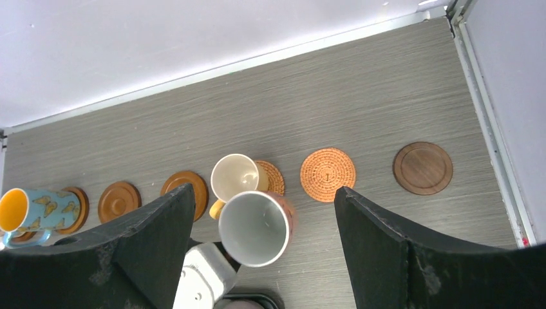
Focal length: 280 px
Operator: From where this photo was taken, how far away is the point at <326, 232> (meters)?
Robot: Around 0.493 meters.
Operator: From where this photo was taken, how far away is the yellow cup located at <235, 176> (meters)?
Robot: Around 0.496 meters.
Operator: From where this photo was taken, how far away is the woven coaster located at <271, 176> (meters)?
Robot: Around 0.533 meters.
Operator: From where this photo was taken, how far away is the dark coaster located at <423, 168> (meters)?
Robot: Around 0.465 meters.
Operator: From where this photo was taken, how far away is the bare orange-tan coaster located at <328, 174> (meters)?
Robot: Around 0.506 meters.
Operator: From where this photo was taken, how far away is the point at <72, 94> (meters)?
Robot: Around 0.662 meters.
